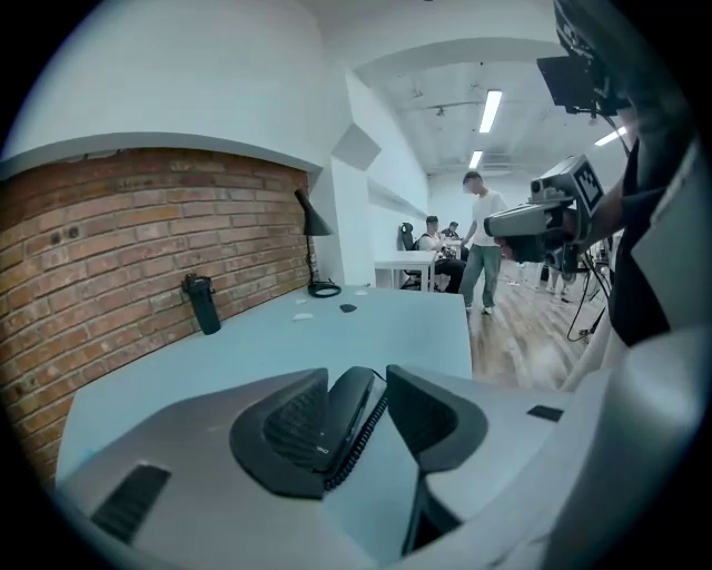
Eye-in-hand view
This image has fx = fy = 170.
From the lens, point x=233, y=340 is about 0.434m away.
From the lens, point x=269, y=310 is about 0.642m away.
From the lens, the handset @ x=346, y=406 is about 0.187m away.
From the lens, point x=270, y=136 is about 0.516m away.
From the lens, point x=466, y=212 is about 4.623m away.
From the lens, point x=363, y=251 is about 1.128m away.
